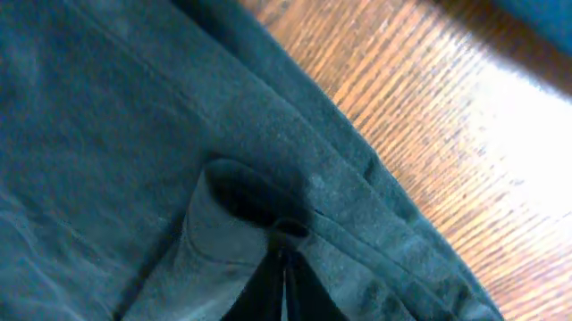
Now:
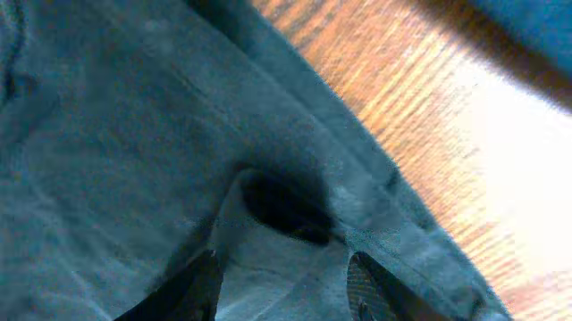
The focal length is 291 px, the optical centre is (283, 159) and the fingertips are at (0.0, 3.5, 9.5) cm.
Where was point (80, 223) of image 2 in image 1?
[48, 223]
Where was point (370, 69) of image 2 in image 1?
[344, 47]
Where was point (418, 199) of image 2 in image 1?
[399, 187]
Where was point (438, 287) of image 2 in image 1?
[421, 280]
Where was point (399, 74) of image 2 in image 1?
[375, 52]
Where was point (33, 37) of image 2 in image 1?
out of view
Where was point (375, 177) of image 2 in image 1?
[353, 165]
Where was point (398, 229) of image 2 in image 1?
[377, 220]
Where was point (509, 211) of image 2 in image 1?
[494, 198]
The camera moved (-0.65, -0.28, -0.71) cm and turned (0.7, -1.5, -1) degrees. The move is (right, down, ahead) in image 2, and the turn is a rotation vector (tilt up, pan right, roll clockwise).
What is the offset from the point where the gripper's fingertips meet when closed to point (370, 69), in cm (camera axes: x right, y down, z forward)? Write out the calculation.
Match in image 1: (344, 47)
Lens distortion: small, but the parallax is too slight for a reliable depth
Estimated depth ≈ 8.5 cm
Right of the camera = (x - centre x) * depth / focal length = (370 - 283) * 8.5 / 291 = 2.5 cm
Down from the camera = (y - centre y) * depth / focal length = (69 - 159) * 8.5 / 291 = -2.6 cm
From the fingertips = (right, down, depth) - fingertips = (2.5, -2.6, 8.5) - (0.0, 3.5, 9.5) = (2.5, -6.1, -1.0) cm
If I closed now, would that point be between the fingertips? no
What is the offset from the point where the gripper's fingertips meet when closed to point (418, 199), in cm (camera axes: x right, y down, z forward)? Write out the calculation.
Match in image 1: (399, 187)
Lens distortion: small
With the camera's turn undone = (399, 187) rotated by (-0.7, 1.5, 1) degrees = (408, 193)
Disparity in x = 408 - 418 = -10 px
Pixels from centre = 408 - 283 = 125 px
Depth = (focal length * move right - pixels from centre * move ahead) / disparity = (291 * (-0.65) - 125 * (-0.71)) / (-10) = (-189.15 - (-88.75)) / (-10) = -100.4 / (-10) = 10.0 cm
Right of the camera = (x - centre x) * depth / focal length = (418 - 283) * 10.0 / 291 = 4.6 cm
Down from the camera = (y - centre y) * depth / focal length = (199 - 159) * 10.0 / 291 = 1.4 cm
From the fingertips = (right, down, depth) - fingertips = (4.6, 1.4, 10.0) - (0.0, 3.5, 9.5) = (4.6, -2.1, 0.5) cm
If I closed now, would that point be between the fingertips? maybe
